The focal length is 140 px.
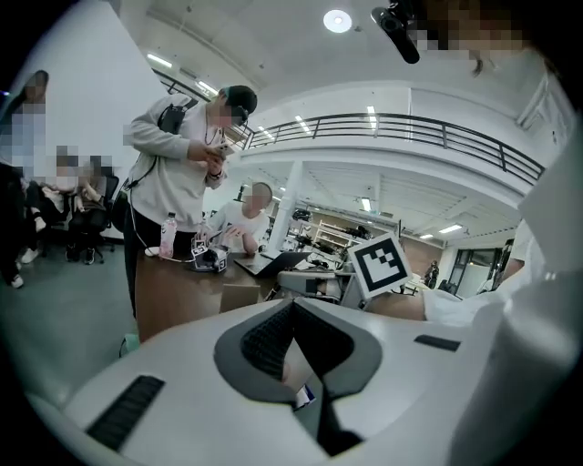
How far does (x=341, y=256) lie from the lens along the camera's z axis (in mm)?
2252

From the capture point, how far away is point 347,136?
233.7cm

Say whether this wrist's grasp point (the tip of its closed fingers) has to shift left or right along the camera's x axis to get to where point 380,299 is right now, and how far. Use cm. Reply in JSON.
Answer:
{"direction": "right", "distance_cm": 10.0}

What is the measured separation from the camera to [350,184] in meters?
3.411

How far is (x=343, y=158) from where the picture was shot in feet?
7.204

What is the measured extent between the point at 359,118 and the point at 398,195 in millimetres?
2004

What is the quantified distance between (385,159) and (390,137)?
0.692 metres

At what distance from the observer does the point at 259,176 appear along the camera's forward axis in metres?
4.622

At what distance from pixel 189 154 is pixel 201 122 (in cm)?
25.4

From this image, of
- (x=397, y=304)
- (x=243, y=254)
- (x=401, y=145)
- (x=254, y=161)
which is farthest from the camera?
(x=254, y=161)

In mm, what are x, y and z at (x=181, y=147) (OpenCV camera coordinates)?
(-462, -359, 430)

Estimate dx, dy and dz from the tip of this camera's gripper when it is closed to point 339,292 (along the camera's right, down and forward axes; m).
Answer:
(0.056, 0.027, 0.061)

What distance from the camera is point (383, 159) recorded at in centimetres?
183.9

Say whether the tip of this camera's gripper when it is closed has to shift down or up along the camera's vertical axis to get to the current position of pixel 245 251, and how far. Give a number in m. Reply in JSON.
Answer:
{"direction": "down", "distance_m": 0.093}

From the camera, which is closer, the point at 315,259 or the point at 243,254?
the point at 243,254

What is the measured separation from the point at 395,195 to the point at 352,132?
6.090ft

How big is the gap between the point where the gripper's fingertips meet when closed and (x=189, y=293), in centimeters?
46.1

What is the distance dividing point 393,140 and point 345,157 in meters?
0.864

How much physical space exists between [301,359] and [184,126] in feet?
3.252

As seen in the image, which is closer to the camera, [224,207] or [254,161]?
[224,207]

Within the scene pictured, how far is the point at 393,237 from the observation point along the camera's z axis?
0.149 metres

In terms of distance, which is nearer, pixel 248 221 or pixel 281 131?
pixel 248 221

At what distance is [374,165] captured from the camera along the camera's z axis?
1928 millimetres

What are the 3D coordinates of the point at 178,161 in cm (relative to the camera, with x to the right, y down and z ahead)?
(-51.6, -32.8, 48.2)

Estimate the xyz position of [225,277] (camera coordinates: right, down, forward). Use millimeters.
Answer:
(-300, 201, 572)

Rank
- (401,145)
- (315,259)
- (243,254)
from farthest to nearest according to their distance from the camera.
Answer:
(315,259) → (401,145) → (243,254)

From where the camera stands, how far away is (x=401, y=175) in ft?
6.104
